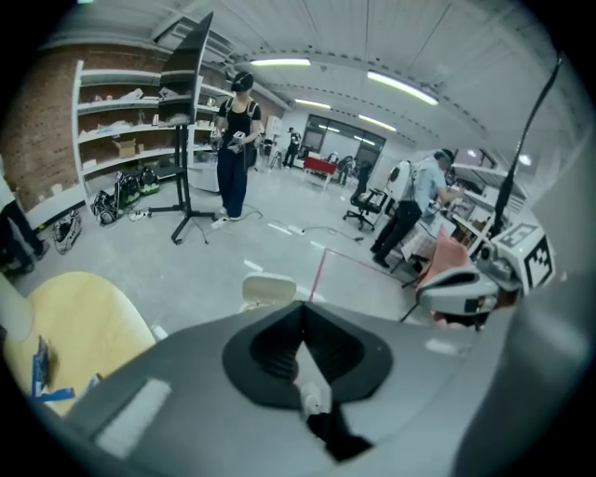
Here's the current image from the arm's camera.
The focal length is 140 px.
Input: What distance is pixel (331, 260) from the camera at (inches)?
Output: Roughly 60.5 inches.
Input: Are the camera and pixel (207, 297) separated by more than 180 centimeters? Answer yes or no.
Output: No.
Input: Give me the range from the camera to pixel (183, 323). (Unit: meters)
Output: Roughly 0.633 meters.
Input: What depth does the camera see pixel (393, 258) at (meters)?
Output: Roughly 1.955 meters.
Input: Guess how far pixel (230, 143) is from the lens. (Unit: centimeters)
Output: Roughly 111.3 centimeters.
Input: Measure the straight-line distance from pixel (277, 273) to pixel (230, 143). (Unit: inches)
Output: Roughly 50.1 inches.
